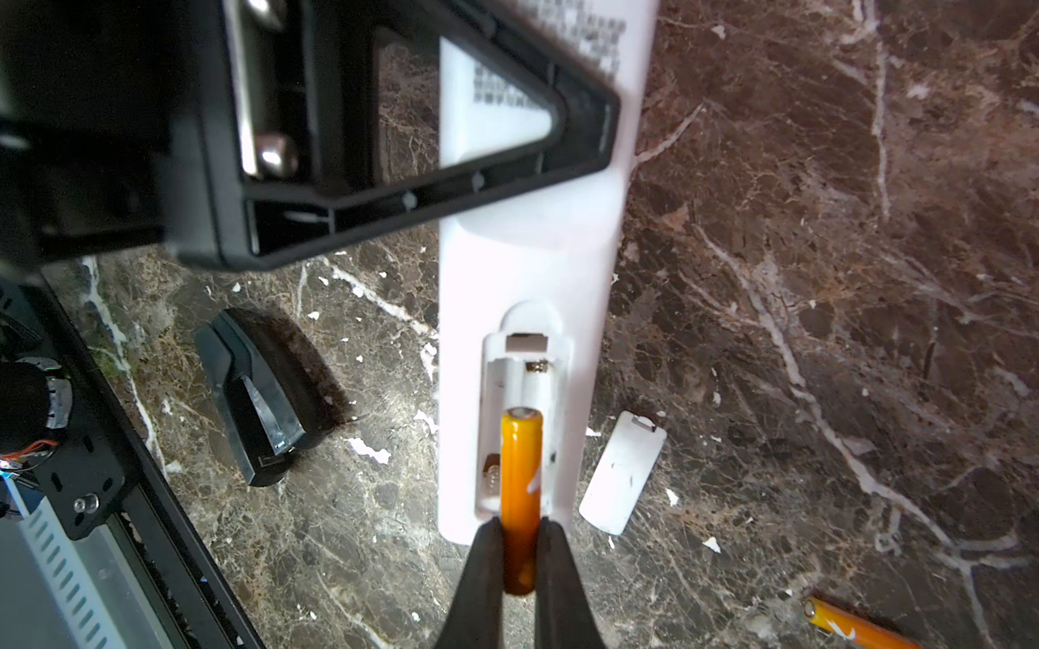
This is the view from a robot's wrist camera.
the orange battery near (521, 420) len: 43 mm
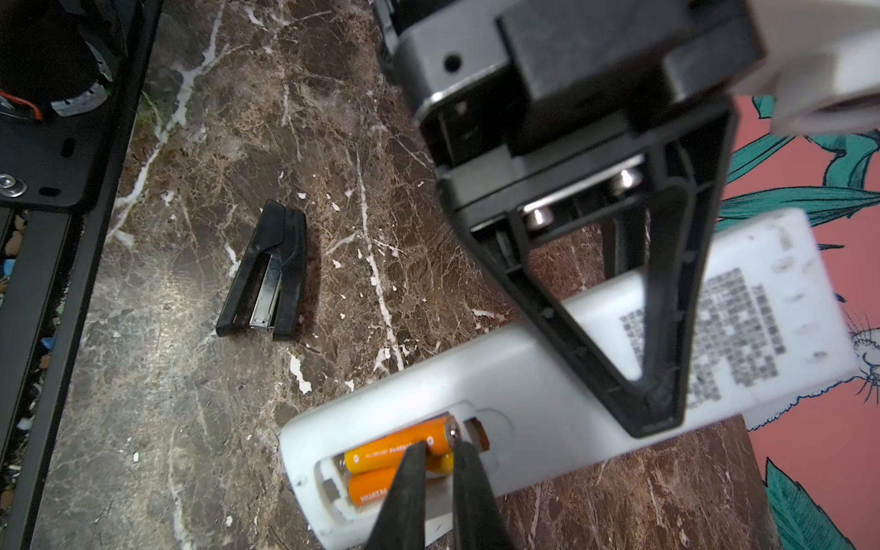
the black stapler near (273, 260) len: 93 mm
